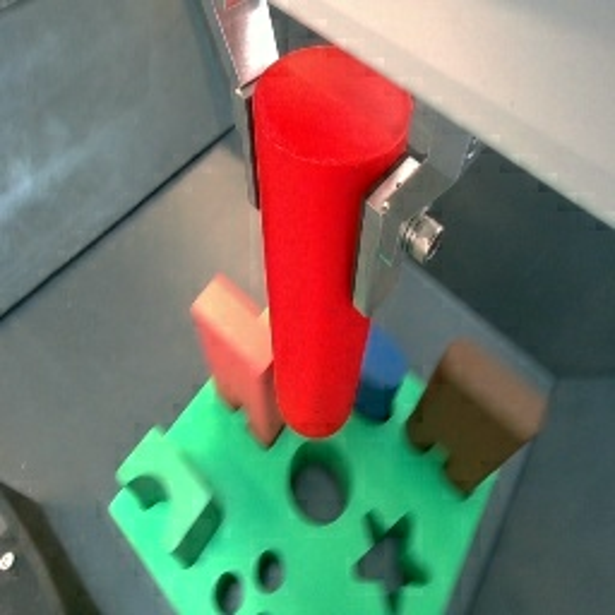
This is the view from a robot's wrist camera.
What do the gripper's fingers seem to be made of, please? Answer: They seem to be made of shiny, silvery metal.
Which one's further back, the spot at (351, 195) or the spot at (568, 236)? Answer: the spot at (568, 236)
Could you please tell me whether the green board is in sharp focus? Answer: No, the green board looks somewhat blurry.
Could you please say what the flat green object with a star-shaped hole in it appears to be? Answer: It appears to be a board with shaped holes, like a shape-sorting or peg board.
